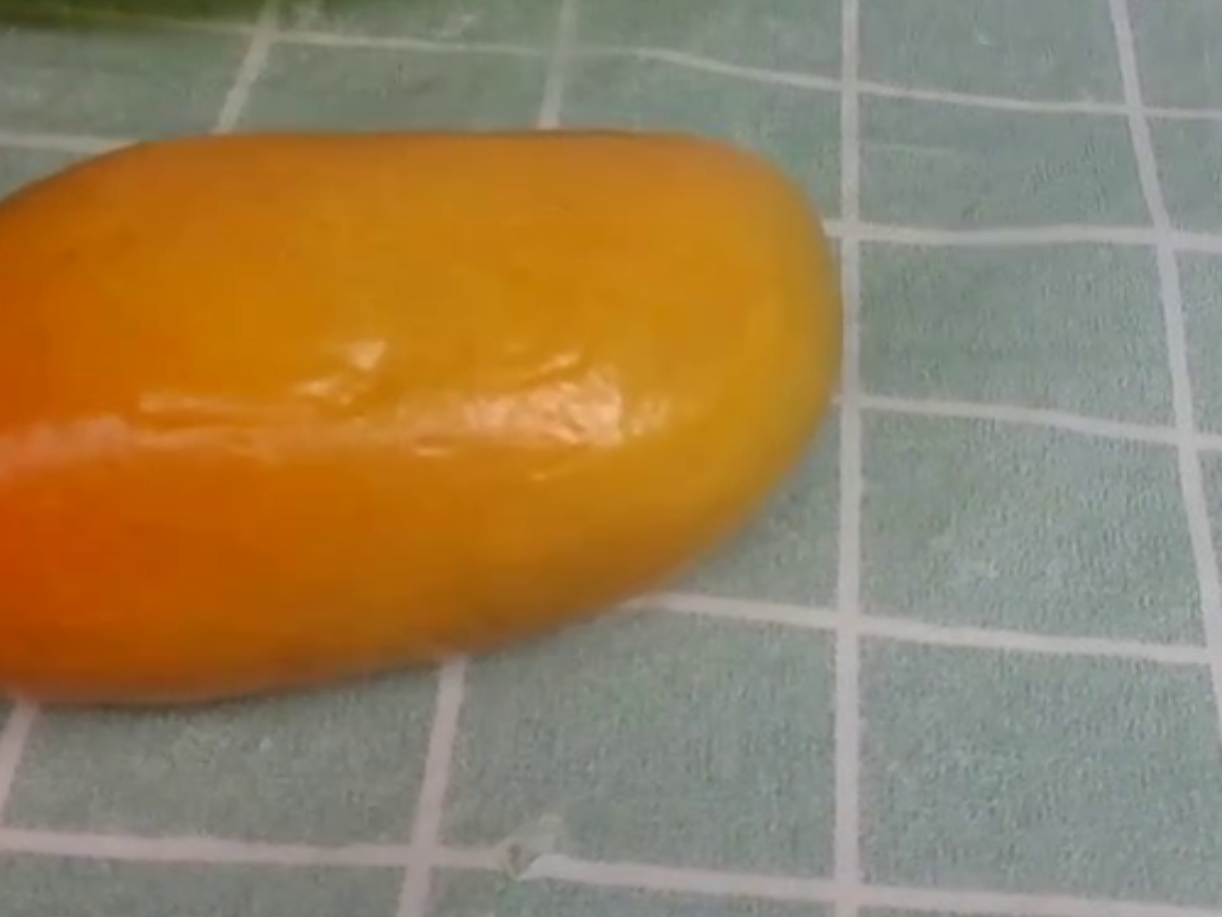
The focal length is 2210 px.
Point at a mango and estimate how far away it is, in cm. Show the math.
Position in the image: (328, 409)
Opposite edges: (319, 134), (323, 680)
Apparent size = √((323 - 319)² + (680 - 134)²) = 546 px
Physical size ≈ 6.3 cm
Distance from the camera = focal length × physical size / apparent size = 2210 × 6.3 / 546 = 25.5 cm
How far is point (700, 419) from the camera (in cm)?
25.0
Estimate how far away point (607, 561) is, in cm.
25.2
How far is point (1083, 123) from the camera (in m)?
0.365
